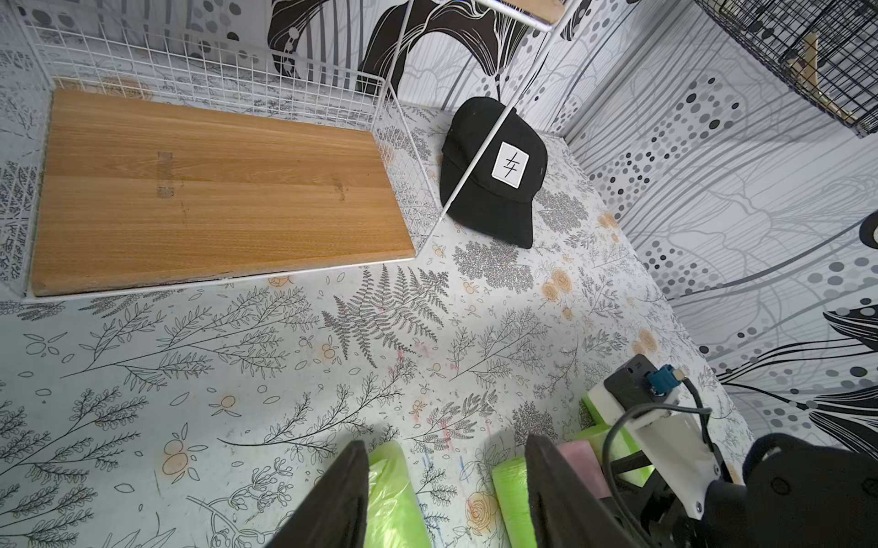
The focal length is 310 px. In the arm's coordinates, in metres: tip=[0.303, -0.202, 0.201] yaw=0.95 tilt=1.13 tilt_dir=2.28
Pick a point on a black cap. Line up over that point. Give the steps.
Black cap: at (492, 202)
Where the gripper would land: (331, 481)
Gap right in the picture ≈ 0.160 m
Gap up in the picture ≈ 0.331 m
Picture right, in the arm's axes = (cos(yaw), sin(yaw)) = (cos(0.95), sin(0.95)) = (0.582, 0.813)
Picture up, in the arm's axes = (-sin(yaw), cos(yaw)) = (-0.813, 0.582)
Move = gap right × picture right + gap up × picture up = 0.160 × (0.582, 0.813) + 0.331 × (-0.813, 0.582) = (-0.176, 0.323) m
Goal = tip + move = (0.303, -0.202) + (-0.176, 0.323) = (0.127, 0.121) m
Length of the move = √((-0.176)² + 0.323²) = 0.368 m
Lined up to begin with (within 0.02 m)? 0.368 ≥ 0.02, so no
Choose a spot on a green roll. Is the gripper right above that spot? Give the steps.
Green roll: at (394, 518)
Where the gripper would land: (331, 481)
Gap right in the picture ≈ 0.037 m
Gap up in the picture ≈ -0.020 m
Picture right, in the arm's axes = (cos(yaw), sin(yaw)) = (cos(0.95), sin(0.95)) = (0.582, 0.813)
Picture up, in the arm's axes = (-sin(yaw), cos(yaw)) = (-0.813, 0.582)
Move = gap right × picture right + gap up × picture up = 0.037 × (0.582, 0.813) + (-0.020) × (-0.813, 0.582) = (0.038, 0.018) m
Goal = tip + move = (0.303, -0.202) + (0.038, 0.018) = (0.341, -0.184) m
Length of the move = √(0.038² + 0.018²) = 0.042 m
Lined up (within 0.02 m)? 0.042 ≥ 0.02, so no
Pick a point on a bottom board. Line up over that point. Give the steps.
Bottom board: at (184, 192)
Where the gripper would land: (331, 481)
Gap right in the picture ≈ -0.174 m
Gap up in the picture ≈ 0.206 m
Picture right, in the arm's axes = (cos(yaw), sin(yaw)) = (cos(0.95), sin(0.95)) = (0.582, 0.813)
Picture up, in the arm's axes = (-sin(yaw), cos(yaw)) = (-0.813, 0.582)
Move = gap right × picture right + gap up × picture up = -0.174 × (0.582, 0.813) + 0.206 × (-0.813, 0.582) = (-0.269, -0.022) m
Goal = tip + move = (0.303, -0.202) + (-0.269, -0.022) = (0.034, -0.224) m
Length of the move = √((-0.269)² + (-0.022)²) = 0.270 m
Lined up to begin with (within 0.02 m)? 0.270 ≥ 0.02, so no
